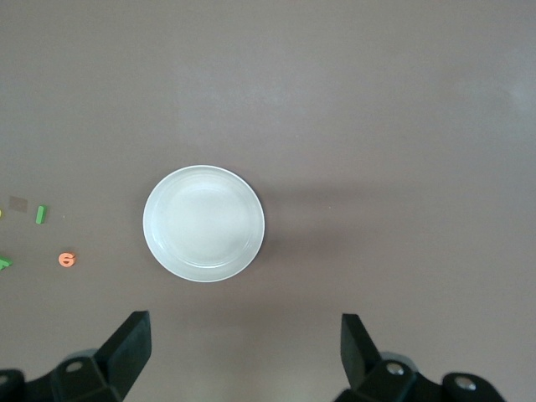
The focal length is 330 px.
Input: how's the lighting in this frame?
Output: Soft and a bit dim, with faint shadows on the surface and a mild glare toward the upper right.
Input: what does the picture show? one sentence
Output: A view of a plain surface with a white plate, some small coloured pieces at the left, and two black gripper fingers at the bottom.
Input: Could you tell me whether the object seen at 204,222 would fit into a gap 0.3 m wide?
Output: yes
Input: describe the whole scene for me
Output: An empty round white plate sits on a plain grey-beige surface. A few small colourful pieces, including green and orange ones, lie near the left edge. Two black gripper fingers poke in from the bottom.
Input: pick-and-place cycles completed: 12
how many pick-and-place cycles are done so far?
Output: 12 cycles
